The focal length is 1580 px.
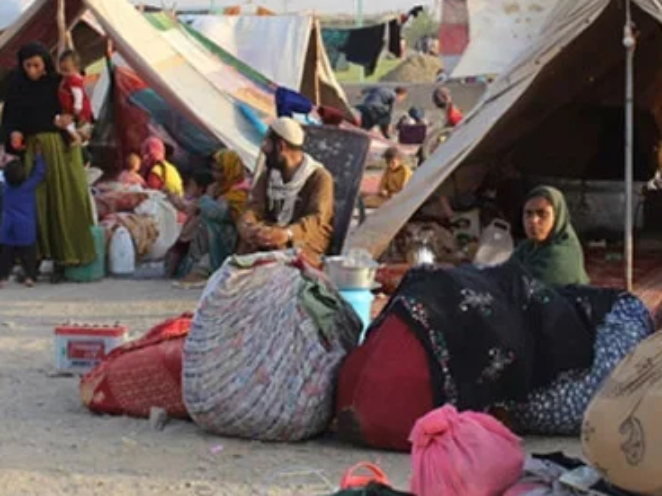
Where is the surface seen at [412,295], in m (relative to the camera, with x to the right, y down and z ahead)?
(0.30, 0.18, 5.88)

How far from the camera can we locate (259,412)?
6071 millimetres

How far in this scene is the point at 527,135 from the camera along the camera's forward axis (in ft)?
38.5

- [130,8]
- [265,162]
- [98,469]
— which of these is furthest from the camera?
[130,8]

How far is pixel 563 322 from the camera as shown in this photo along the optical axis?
6.06 m

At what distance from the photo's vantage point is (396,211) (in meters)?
9.46

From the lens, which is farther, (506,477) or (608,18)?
(608,18)

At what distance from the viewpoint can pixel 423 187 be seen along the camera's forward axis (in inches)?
371

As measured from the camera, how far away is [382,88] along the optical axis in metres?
23.0

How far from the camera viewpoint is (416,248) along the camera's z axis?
9.86 metres

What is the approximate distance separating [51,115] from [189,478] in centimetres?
472

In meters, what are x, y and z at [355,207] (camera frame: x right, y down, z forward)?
(0.15, -0.25, 9.63)

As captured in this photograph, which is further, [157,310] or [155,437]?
[157,310]

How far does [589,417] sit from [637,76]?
8391 millimetres

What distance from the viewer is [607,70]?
37.9 feet

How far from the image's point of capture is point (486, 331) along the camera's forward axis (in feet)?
19.1

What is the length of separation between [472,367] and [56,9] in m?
7.45

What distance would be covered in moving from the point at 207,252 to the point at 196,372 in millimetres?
4168

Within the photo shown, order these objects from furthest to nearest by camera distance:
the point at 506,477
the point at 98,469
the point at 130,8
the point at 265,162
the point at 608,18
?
the point at 130,8 → the point at 608,18 → the point at 265,162 → the point at 98,469 → the point at 506,477

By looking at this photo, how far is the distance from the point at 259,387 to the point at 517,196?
5.22 metres

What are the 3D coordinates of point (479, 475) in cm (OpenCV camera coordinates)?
(40, 61, 422)

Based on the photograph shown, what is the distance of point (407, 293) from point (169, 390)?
1.18m

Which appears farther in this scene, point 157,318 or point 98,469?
point 157,318
